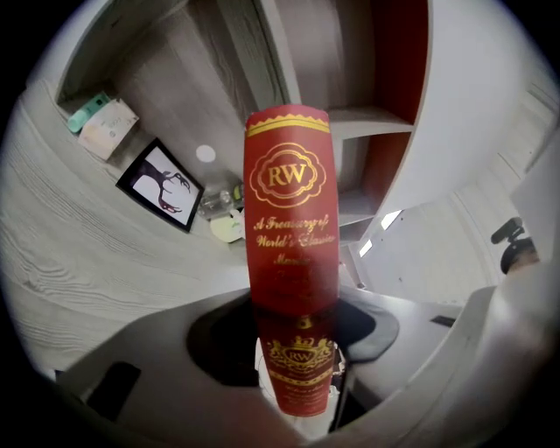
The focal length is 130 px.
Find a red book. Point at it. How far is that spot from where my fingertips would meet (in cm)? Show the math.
Where the fingertips would meet: at (294, 282), depth ≈ 11.0 cm
Red book: at (290, 176), depth ≈ 6.5 cm
Forward = object depth − fingertip depth = 6.5 − 11.0 = -4.5 cm
Right of the fingertips ≈ -0.5 cm
Down from the fingertips ≈ -7.6 cm
Distance = √(forward² + right² + down²) = √((-4.5)² + (-0.5)² + (-7.6)²) = 8.8 cm
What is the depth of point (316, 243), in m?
0.068
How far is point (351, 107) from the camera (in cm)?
21.9
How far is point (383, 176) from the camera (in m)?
0.319
